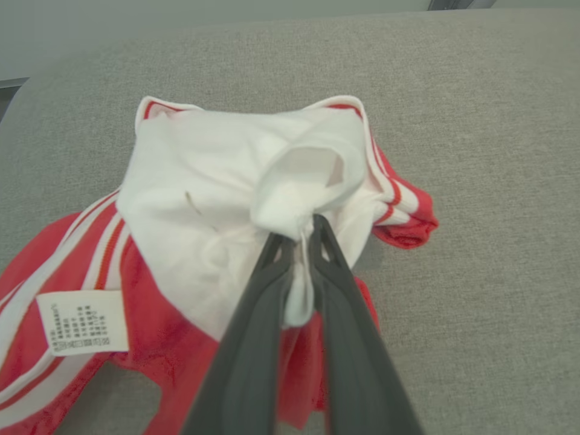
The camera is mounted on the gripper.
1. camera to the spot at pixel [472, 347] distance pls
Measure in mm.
about 164mm
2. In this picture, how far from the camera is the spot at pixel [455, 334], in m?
about 0.166m
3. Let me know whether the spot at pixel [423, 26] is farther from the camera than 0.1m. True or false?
true
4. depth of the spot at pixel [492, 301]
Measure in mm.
about 170mm
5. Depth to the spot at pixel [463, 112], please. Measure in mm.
about 211mm
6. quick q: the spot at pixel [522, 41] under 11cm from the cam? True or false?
false
